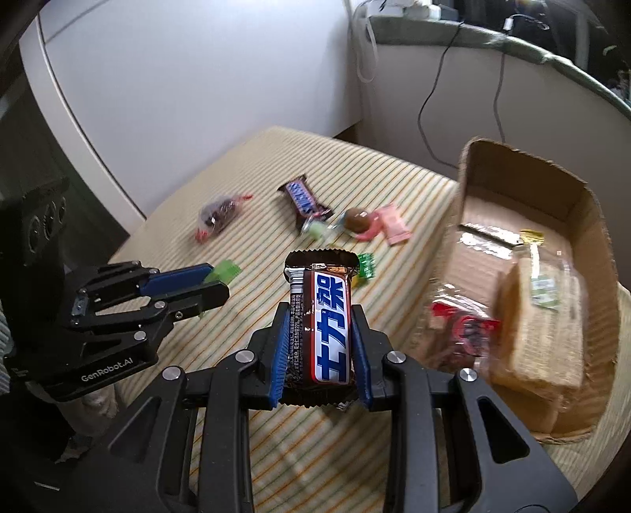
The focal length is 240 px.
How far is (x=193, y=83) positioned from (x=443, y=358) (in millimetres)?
476

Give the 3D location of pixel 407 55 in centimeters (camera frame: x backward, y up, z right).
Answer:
(-39.1, 43.9, 20.5)

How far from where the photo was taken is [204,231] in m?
0.251

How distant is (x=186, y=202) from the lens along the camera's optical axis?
1.088ft

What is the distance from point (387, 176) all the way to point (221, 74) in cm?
33.8

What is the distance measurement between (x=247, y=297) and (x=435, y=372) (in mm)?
179

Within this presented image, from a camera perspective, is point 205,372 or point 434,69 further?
point 434,69

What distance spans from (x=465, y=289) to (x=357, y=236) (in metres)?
0.112

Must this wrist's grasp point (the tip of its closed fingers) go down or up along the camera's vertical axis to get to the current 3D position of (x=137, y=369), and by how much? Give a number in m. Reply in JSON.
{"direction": "down", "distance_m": 0.021}

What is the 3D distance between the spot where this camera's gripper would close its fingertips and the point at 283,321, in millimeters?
35

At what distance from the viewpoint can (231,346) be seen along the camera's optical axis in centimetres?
18.7

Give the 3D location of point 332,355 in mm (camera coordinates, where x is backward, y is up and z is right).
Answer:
(-95, -45, 6)

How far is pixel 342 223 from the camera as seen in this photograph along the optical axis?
0.238 m

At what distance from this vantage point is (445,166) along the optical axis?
53.1cm

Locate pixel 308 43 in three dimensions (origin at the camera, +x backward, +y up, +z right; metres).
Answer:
(-0.390, 0.450, -0.020)

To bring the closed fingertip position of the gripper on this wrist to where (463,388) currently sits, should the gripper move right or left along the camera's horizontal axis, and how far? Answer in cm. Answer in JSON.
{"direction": "right", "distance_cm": 4.4}

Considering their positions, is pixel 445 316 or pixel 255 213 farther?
pixel 255 213

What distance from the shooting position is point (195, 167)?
1.279ft

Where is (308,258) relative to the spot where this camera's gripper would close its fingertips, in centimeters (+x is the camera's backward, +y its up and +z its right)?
(0.0, 3.2, -0.6)

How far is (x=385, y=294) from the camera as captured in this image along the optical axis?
0.634ft

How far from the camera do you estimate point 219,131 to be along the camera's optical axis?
1.271ft

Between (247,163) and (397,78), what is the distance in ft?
1.377

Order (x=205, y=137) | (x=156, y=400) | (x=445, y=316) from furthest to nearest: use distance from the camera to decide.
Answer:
(x=205, y=137) > (x=445, y=316) > (x=156, y=400)

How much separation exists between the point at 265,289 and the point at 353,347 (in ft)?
0.453

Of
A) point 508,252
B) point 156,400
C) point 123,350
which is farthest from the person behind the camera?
point 508,252

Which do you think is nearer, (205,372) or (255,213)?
(205,372)

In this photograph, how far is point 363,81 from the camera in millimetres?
532
